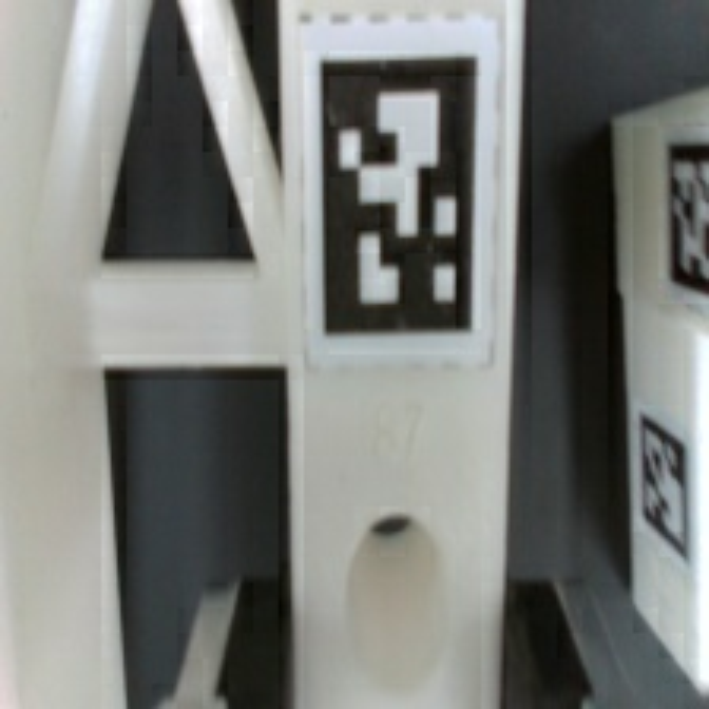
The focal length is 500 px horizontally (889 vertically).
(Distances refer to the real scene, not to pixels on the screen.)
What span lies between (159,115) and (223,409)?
49 millimetres

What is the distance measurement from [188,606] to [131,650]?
0.77 inches

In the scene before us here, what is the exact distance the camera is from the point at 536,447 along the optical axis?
15.0 centimetres

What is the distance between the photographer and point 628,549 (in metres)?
0.152

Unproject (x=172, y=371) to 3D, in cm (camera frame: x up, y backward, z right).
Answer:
(-0.4, -14.4, -5.4)

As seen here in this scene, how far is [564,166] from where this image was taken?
0.141 metres

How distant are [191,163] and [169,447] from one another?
0.047 metres

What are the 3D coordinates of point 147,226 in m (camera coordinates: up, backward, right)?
(0.019, -0.140, -0.059)

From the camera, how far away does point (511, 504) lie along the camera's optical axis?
15.1 cm

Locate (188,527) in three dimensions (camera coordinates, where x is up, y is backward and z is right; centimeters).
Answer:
(-3.0, -15.0, -5.1)

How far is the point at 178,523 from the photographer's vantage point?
0.492 ft

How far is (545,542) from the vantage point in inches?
6.05

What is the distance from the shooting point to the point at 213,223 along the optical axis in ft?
0.459

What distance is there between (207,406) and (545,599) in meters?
0.100

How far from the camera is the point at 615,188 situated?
0.458 ft

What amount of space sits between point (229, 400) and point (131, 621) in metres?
0.050

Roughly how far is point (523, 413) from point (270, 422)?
0.075 metres

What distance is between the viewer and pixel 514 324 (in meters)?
0.144
